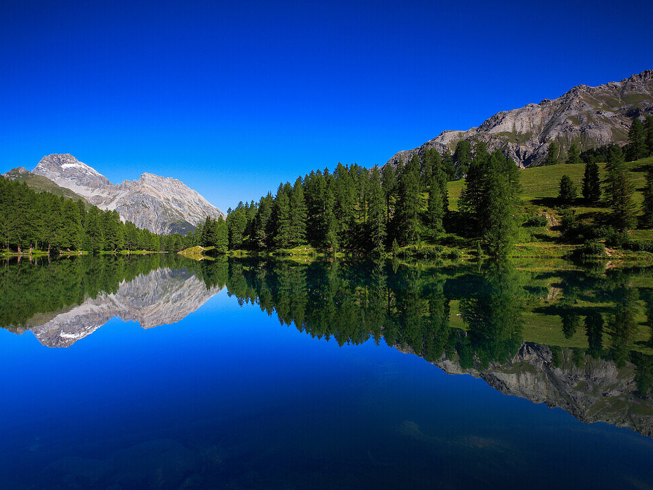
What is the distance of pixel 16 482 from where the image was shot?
6.31 metres

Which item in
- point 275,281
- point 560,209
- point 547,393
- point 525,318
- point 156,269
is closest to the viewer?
point 547,393

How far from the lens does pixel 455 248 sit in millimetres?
70193

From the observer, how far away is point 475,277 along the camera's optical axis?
3802 cm

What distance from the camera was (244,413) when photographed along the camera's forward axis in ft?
29.7

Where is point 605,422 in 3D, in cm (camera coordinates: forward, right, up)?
(855, 727, -463)

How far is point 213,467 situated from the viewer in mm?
6771

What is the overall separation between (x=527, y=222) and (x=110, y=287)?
255 feet

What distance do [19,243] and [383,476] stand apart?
324 feet

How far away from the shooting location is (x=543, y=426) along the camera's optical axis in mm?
8399

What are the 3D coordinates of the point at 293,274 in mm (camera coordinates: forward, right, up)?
(45225, -4445, -4068)

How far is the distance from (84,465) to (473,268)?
4894cm

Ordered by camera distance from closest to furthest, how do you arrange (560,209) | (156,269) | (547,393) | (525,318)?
(547,393), (525,318), (156,269), (560,209)

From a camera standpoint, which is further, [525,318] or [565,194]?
[565,194]

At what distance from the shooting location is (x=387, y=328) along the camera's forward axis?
1769 centimetres

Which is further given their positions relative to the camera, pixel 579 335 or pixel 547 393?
pixel 579 335

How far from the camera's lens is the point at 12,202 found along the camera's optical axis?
73275mm

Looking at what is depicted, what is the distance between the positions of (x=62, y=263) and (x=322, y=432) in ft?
233

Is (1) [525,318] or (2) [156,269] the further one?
(2) [156,269]

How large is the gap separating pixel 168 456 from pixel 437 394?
7.56 meters

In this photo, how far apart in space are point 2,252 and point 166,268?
141 ft

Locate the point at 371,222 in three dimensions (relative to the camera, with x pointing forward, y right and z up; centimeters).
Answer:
(7811, 1069, 532)

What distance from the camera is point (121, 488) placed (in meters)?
6.20
